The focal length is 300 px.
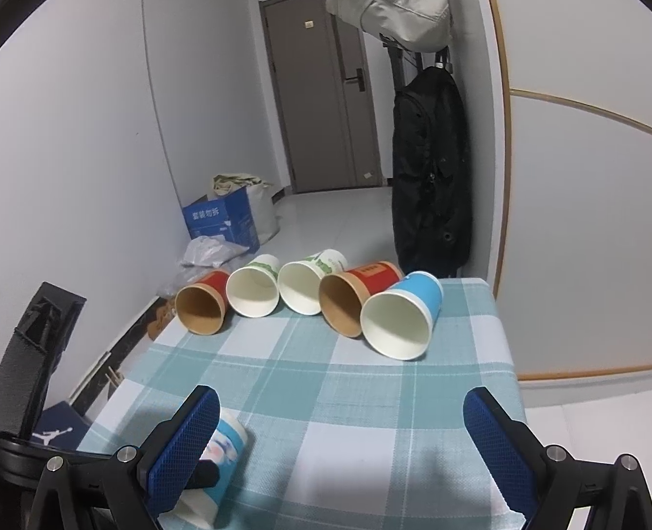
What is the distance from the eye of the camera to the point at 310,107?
244.1cm

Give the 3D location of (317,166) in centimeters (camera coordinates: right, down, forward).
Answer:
(-8.4, -92.7, 270.5)

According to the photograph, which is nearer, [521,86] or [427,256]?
[521,86]

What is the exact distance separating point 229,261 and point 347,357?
1182mm

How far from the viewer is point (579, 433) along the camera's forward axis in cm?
44.7

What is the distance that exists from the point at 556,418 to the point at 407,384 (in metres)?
0.627

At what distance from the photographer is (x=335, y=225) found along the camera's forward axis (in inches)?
75.14

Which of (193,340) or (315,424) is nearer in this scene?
(315,424)

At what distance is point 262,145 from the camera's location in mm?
2417

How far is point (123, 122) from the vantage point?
1035 millimetres

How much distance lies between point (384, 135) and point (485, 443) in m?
2.661

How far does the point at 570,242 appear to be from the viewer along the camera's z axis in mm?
363

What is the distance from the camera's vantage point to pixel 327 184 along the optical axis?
277.5cm

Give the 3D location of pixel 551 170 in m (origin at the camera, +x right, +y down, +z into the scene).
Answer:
(0.320, -0.150, 0.329)

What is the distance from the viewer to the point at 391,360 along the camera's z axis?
0.279 m

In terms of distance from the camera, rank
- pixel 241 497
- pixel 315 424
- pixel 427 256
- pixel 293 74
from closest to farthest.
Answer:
pixel 241 497, pixel 315 424, pixel 427 256, pixel 293 74

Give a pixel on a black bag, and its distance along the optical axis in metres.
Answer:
(432, 174), 0.514 metres

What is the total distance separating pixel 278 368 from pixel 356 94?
8.428ft
